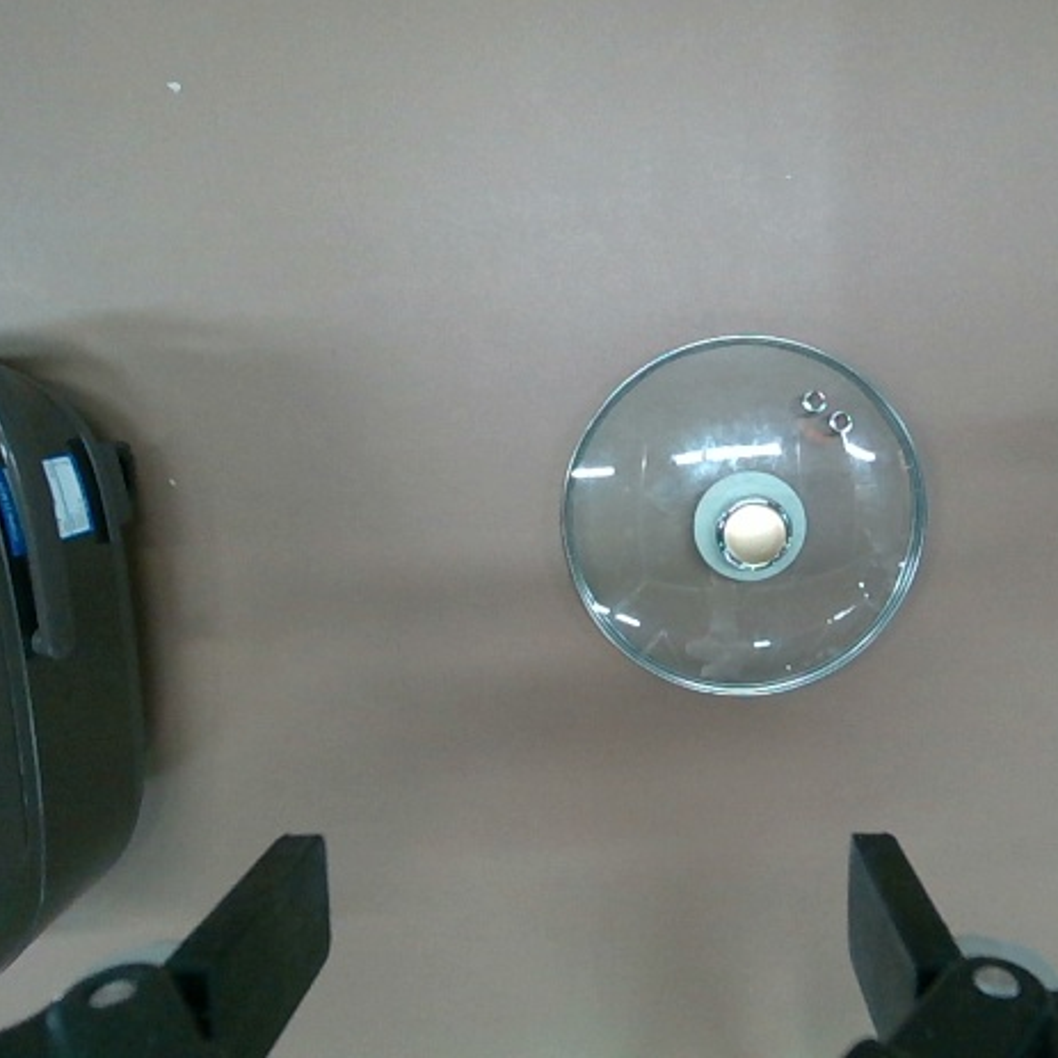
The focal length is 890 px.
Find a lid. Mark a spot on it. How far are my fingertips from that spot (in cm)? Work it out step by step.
Where the fingertips would meet: at (591, 854), depth ≈ 16.4 cm
Lid: at (743, 492), depth ≈ 55.3 cm
Ahead = object depth - fingertip depth = 55.3 - 16.4 = 38.9 cm
Right of the fingertips ≈ 7.1 cm
Down from the fingertips ≈ -7.9 cm
Distance = sqrt(ahead^2 + right^2 + down^2) = sqrt(38.9^2 + 7.1^2 + (-7.9)^2) = 40.3 cm
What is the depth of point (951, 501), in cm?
59.0
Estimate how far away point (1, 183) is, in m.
0.549
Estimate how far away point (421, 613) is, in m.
0.600
